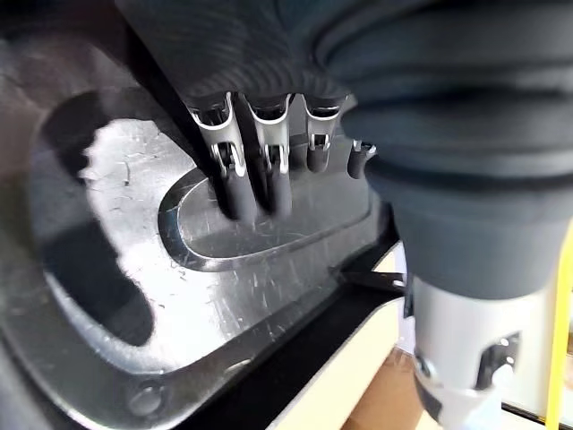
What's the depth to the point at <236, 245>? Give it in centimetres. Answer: Roughly 13.9 centimetres.
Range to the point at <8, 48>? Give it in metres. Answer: Roughly 0.073 metres.
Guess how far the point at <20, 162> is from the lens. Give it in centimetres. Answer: Roughly 7.9 centimetres.
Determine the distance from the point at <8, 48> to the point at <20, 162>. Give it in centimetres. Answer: Roughly 3.0 centimetres.
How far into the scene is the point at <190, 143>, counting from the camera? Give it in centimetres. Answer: Roughly 11.6 centimetres.
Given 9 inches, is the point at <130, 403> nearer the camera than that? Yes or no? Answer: Yes.
